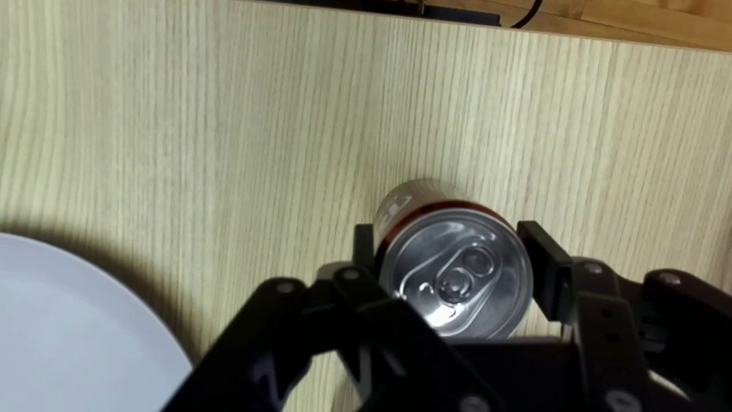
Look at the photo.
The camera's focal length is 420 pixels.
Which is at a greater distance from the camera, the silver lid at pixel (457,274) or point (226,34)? point (226,34)
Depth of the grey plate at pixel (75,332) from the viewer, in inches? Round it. 10 in
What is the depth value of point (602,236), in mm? 255 mm
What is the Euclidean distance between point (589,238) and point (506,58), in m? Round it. 0.12 m
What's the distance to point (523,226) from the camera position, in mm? 159 mm
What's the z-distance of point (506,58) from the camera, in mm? 242 mm
